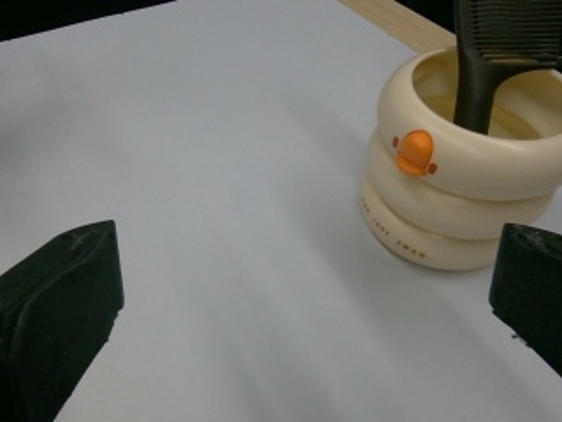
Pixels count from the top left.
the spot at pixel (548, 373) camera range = 19.9 centimetres
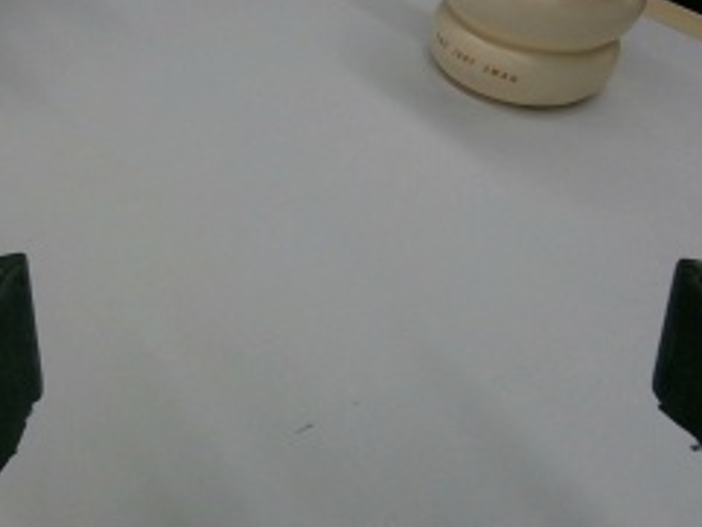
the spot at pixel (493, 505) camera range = 19.1 centimetres
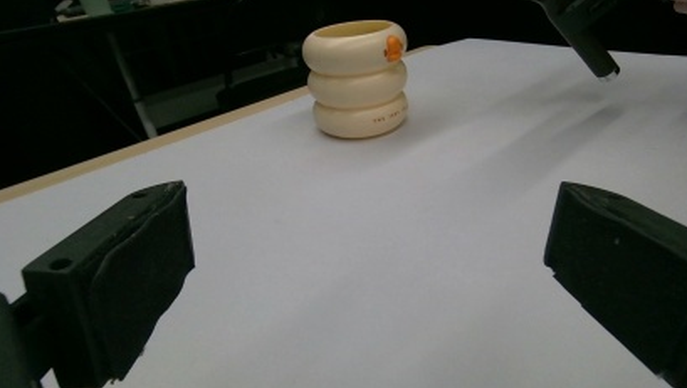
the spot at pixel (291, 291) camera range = 21.8 centimetres
